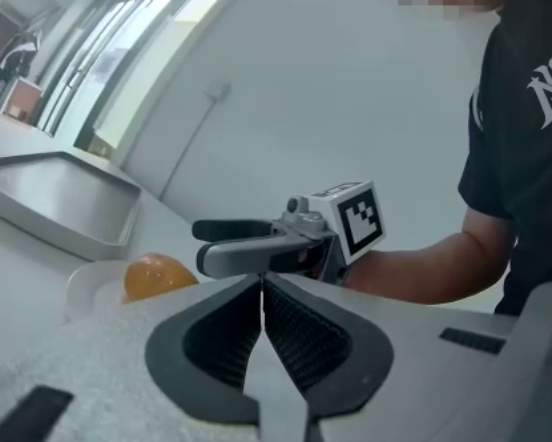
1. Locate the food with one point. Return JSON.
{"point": [157, 274]}
